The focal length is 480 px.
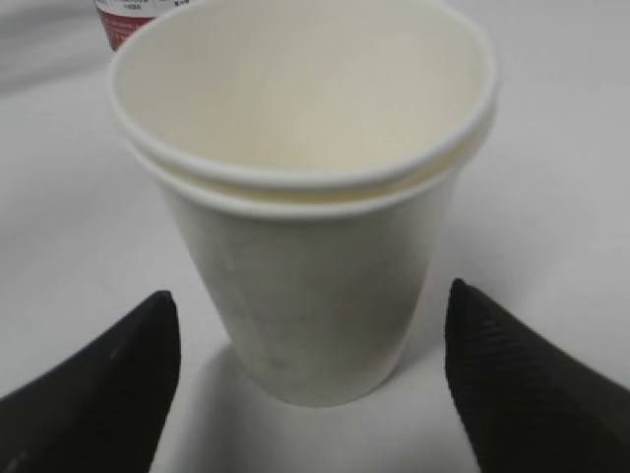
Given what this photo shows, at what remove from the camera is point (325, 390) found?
4.59 inches

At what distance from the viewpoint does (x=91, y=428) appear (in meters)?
0.07

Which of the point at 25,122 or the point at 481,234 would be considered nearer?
the point at 481,234

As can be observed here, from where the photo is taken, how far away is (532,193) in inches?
7.11

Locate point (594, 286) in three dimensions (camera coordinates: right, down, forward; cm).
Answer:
(8.5, 2.1, 14.9)

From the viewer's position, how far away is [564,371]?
7.9cm

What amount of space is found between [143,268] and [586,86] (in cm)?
21.6

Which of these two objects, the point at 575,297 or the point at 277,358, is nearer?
the point at 277,358

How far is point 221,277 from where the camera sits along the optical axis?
9.0 centimetres

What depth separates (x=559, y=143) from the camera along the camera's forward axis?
20.3cm

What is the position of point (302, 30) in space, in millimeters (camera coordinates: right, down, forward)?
(-3, -45, 116)

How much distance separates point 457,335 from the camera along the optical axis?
0.11 m

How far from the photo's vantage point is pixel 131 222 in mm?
183

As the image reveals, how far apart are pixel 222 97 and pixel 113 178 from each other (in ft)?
0.36

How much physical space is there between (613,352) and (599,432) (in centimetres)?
8.0

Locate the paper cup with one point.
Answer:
[306,188]

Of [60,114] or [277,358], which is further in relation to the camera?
[60,114]

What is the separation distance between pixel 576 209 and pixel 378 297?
115 mm
